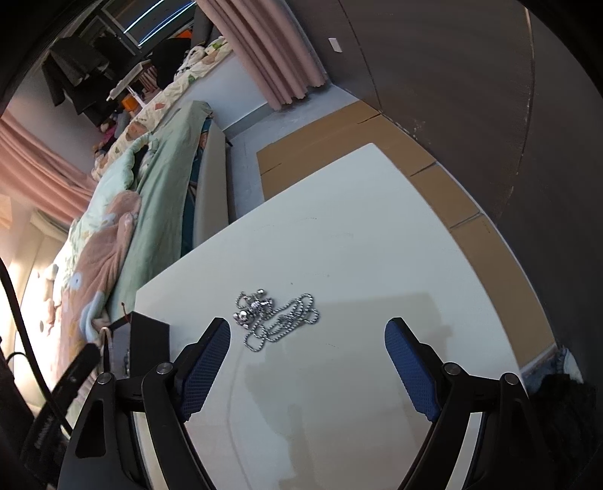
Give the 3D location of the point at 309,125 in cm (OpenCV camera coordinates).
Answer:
(2.3, -72.2, 110.4)

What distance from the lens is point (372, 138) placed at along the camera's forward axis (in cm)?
85.5

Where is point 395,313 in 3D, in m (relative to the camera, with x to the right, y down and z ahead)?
(0.063, 0.038, 0.152)

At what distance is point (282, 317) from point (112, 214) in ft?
2.121

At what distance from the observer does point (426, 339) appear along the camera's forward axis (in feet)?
0.439

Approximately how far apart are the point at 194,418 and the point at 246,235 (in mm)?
215

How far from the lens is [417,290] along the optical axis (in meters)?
0.151

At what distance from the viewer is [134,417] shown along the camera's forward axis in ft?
0.722

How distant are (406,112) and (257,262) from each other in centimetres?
82.4

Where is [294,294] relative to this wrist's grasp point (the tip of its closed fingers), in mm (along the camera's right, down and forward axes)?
(-10, -7, 68)

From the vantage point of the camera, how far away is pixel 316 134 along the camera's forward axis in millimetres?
1034

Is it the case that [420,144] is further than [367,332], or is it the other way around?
[420,144]

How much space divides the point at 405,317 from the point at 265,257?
14.2cm

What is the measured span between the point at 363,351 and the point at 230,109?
1.669 meters

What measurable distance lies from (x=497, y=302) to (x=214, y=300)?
2.031 ft

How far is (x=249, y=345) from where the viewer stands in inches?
7.69

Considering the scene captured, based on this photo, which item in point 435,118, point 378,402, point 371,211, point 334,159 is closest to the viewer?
point 378,402

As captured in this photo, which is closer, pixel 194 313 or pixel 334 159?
pixel 194 313

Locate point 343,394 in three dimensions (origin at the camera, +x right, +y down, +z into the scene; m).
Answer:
(0.027, 0.095, 0.143)

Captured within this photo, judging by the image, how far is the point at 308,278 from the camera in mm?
197

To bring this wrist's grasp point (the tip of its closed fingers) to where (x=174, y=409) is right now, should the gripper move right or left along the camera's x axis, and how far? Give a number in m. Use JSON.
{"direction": "left", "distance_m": 0.042}

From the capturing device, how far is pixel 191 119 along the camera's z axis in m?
0.894

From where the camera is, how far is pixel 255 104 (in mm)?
1321

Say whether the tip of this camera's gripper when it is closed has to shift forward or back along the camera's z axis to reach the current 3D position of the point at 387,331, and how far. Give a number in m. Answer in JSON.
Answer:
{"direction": "back", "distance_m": 0.022}

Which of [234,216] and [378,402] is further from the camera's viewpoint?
[234,216]

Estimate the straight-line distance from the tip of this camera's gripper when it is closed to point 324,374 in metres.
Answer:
0.057

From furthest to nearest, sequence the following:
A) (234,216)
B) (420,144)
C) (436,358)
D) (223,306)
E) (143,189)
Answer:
(234,216) → (420,144) → (143,189) → (223,306) → (436,358)
